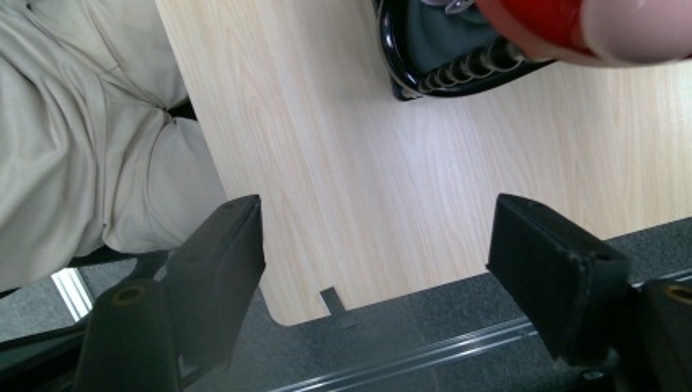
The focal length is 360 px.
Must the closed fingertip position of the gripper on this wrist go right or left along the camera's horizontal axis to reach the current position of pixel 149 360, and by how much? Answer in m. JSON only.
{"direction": "left", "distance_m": 0.038}

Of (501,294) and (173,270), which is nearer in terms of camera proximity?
(173,270)

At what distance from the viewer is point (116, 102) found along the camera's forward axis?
0.486 m

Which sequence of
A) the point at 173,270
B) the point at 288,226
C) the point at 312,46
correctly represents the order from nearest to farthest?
the point at 173,270 → the point at 312,46 → the point at 288,226

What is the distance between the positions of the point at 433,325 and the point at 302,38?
3.706 ft

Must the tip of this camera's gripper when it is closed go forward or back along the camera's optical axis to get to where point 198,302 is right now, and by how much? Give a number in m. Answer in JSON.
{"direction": "back", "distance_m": 0.043}

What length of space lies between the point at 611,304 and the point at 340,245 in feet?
1.291

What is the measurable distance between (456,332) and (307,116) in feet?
3.654

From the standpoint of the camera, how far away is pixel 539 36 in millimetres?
114

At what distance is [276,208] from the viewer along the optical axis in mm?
445

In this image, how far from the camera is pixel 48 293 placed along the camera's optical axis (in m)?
1.155

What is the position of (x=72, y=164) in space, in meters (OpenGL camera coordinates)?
(-0.347, 0.040, -0.447)

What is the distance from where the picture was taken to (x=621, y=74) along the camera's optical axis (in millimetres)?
408

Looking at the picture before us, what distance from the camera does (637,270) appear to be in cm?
124.3

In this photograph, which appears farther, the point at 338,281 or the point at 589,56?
the point at 338,281

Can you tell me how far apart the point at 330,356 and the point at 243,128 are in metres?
1.094

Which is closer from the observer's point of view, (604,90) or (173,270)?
(173,270)

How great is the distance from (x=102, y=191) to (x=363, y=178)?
35.9 centimetres

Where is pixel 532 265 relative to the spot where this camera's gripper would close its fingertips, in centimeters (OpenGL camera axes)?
(3.5, -1.0, 3.0)

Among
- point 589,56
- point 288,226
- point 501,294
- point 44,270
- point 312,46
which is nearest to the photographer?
point 589,56

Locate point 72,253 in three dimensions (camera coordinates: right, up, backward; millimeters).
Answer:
(-389, -83, -502)

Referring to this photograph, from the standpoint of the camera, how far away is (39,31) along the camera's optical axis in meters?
0.440

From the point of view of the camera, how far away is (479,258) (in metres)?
0.458

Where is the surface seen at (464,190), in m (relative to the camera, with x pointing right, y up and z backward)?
(0.147, 0.007, -0.439)

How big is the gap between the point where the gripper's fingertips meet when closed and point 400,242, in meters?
0.350

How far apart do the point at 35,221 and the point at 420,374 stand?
125.6 cm

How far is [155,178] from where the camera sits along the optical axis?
50.1 cm
